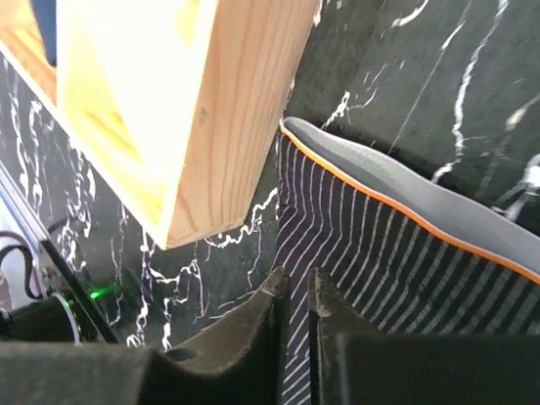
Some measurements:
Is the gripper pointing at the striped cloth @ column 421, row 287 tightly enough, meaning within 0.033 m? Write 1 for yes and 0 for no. 0
